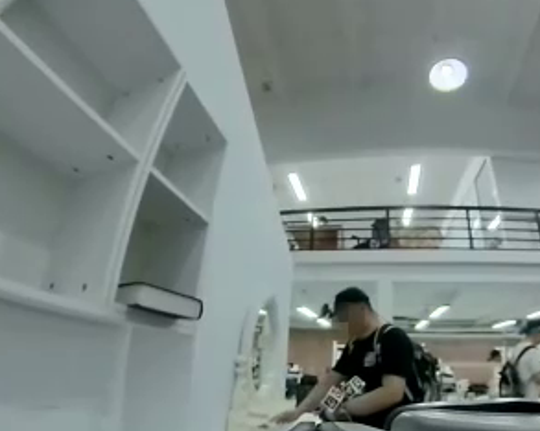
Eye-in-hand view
closer to viewer the spot at pixel 253,411 vs the spot at pixel 183,430 = spot at pixel 183,430
lens-to-spot at pixel 470,271 distance (feet) = 10
the spot at pixel 317,198 camera distance (feet) = 18
line length the spot at pixel 317,198 to the spot at pixel 183,430 (feet) = 17
